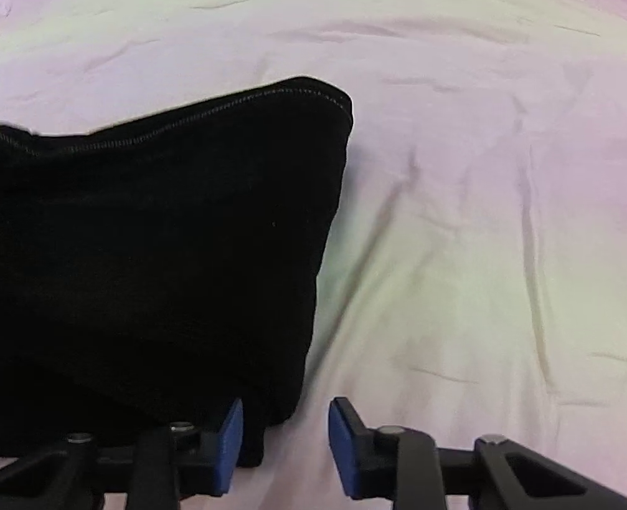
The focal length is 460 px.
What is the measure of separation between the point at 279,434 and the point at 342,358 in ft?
0.188

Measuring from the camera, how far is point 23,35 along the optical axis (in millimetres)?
696

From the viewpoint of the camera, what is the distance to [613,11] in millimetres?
469

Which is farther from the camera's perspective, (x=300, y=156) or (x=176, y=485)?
(x=300, y=156)

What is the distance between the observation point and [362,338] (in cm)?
23.5

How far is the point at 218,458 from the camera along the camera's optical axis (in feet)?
0.294

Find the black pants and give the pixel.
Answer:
[93, 264]

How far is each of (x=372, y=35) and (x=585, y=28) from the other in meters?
0.268

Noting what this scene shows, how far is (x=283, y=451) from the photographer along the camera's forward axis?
7.29 inches

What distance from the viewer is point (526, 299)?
0.233m

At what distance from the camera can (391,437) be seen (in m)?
0.095

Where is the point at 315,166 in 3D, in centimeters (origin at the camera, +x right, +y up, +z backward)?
(0.1, 4.7, -24.6)

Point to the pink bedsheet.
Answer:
(510,158)

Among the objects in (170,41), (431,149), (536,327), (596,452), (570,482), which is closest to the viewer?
(570,482)

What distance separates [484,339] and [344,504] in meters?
0.107

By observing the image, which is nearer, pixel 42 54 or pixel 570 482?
pixel 570 482

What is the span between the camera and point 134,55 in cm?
49.8

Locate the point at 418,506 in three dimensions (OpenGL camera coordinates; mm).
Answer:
(17, -39, -65)

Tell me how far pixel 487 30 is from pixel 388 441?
1.517 ft
